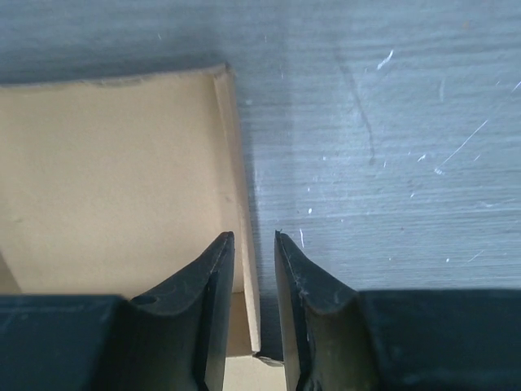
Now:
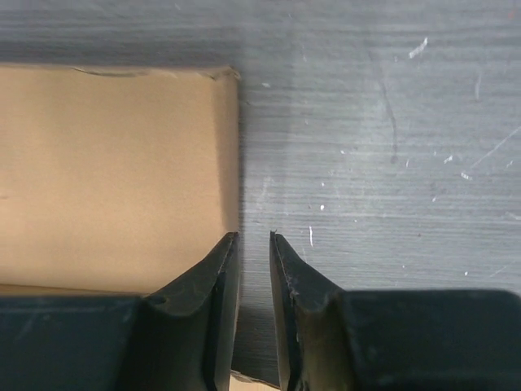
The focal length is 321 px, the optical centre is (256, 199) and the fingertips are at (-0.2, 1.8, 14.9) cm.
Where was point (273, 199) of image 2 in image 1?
[264, 206]
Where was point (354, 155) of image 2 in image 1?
[335, 161]
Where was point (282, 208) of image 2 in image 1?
[272, 215]
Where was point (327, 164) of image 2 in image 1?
[311, 171]
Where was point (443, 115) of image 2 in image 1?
[413, 118]
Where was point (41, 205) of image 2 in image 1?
[54, 224]
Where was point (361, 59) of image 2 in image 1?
[334, 73]
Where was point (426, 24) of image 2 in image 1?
[390, 39]
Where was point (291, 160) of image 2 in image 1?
[278, 170]
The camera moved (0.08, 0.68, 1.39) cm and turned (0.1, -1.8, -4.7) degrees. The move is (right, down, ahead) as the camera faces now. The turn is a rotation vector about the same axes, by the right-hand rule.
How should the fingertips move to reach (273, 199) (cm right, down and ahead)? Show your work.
Match in image 1: (264, 206)
Lens distortion: small
With the camera's turn undone = (264, 206) rotated by (-0.1, 1.8, 4.7) degrees = (273, 208)
Parallax in y = 208 - 199 = 9 px, too small to triangulate
Estimated depth ≈ 22.4 cm
Right of the camera = (x - centre x) · depth / focal length = (273 - 256) · 22.4 / 321 = 1.2 cm
Down from the camera = (y - centre y) · depth / focal length = (199 - 199) · 22.4 / 321 = 0.0 cm
From the fingertips = (right, down, depth) - fingertips = (1.2, 0.0, 22.4) - (-0.2, 1.8, 14.9) = (1.4, -1.8, 7.5) cm
Would the fingertips close on that exact spot? no
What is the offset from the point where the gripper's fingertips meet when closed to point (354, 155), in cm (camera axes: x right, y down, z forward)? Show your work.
Match in image 1: (335, 161)
Lens distortion: small
With the camera's turn undone = (335, 161) rotated by (-0.1, 1.8, 4.7) degrees = (349, 168)
Parallax in y = 168 - 155 = 13 px
Pixels from centre = 168 - 199 = -31 px
Depth = (focal length · move down - pixels from centre · move ahead) / parallax = (321 · 0.68 - (-31) · 1.39) / 13 = (218.28 - (-43.09)) / 13 = 261.37 / 13 = 20.1 cm
Right of the camera = (x - centre x) · depth / focal length = (354 - 256) · 20.1 / 321 = 6.1 cm
Down from the camera = (y - centre y) · depth / focal length = (155 - 199) · 20.1 / 321 = -2.8 cm
From the fingertips = (right, down, depth) - fingertips = (6.1, -2.8, 20.1) - (-0.2, 1.8, 14.9) = (6.3, -4.6, 5.2) cm
Would the fingertips close on that exact spot? no
